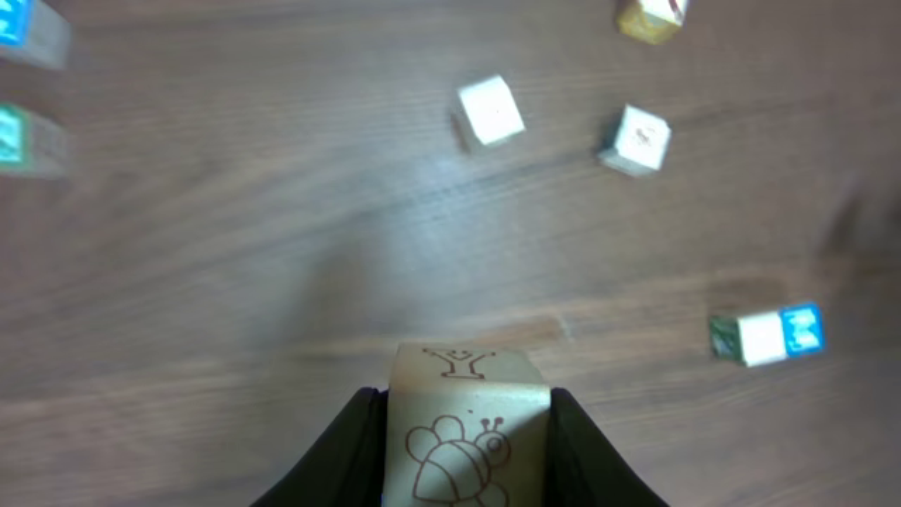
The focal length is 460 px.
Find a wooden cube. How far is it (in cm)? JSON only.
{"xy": [33, 135], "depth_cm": 24.3}
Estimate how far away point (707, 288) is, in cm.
33.2
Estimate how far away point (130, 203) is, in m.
0.272
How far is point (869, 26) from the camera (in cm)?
35.3
